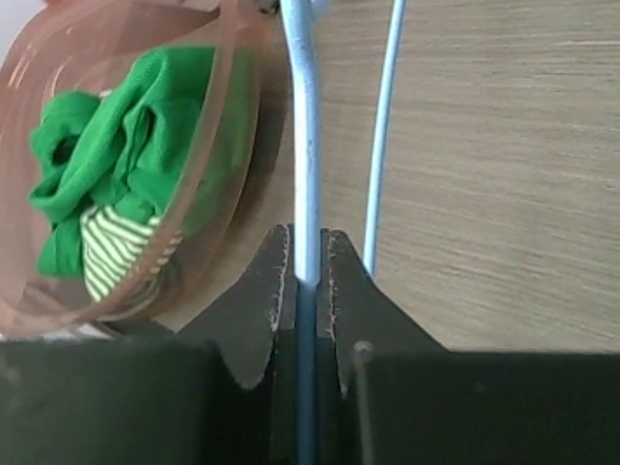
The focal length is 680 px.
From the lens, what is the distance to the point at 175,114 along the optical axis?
488 mm

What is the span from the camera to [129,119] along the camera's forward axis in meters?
0.50

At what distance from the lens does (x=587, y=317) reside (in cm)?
37.6

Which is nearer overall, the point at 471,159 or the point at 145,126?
the point at 471,159

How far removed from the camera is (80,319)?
536 millimetres

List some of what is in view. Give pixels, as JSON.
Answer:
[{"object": "bare wire hanger", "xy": [302, 133]}]

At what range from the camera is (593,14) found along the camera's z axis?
405mm

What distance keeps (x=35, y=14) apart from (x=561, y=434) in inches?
34.18

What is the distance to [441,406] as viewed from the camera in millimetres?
37

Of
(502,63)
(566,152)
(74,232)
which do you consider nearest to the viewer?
(566,152)

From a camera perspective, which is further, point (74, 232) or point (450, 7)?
point (74, 232)

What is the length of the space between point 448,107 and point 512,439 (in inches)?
17.85

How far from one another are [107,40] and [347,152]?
14.52 inches

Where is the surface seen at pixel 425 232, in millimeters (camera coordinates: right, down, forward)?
(78, -1, 461)

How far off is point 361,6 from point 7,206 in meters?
0.46

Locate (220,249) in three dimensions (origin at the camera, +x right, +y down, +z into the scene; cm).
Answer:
(-7.8, 1.4, 60.3)

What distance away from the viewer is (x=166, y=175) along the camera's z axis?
0.51 meters

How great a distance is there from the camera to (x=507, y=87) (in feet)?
1.44
